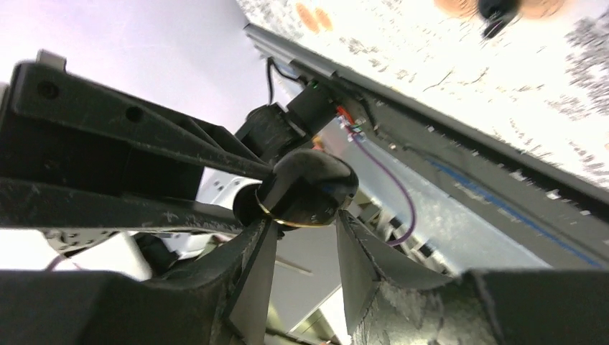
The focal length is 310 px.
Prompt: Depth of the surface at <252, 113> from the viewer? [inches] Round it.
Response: It's 17in away.

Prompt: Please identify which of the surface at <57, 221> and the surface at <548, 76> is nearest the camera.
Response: The surface at <57, 221>, by the look of it.

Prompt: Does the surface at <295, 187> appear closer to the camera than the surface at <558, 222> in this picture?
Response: yes

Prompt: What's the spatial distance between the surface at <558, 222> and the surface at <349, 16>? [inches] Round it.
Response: 9in

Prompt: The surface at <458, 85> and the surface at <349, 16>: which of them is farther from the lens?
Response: I'd go with the surface at <349, 16>.

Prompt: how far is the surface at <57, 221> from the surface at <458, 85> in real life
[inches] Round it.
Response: roughly 10in

